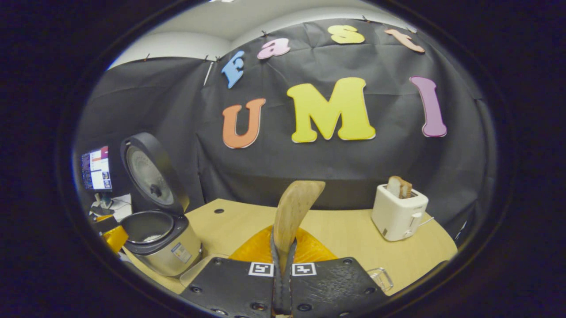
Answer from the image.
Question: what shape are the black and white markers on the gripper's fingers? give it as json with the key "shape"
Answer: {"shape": "square"}

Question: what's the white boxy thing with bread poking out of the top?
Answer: a toaster

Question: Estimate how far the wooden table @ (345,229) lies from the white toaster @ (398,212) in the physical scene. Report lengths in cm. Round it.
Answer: 21 centimeters

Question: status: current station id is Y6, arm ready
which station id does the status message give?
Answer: Y6

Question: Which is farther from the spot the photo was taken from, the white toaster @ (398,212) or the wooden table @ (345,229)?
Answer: the wooden table

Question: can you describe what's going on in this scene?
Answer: a gripper is reaching over a light wooden table, with a wooden utensil standing up in the middle of the view. there are kitchen appliances on either side of the table. behind it hangs a black curtain with big colorful letters on it.

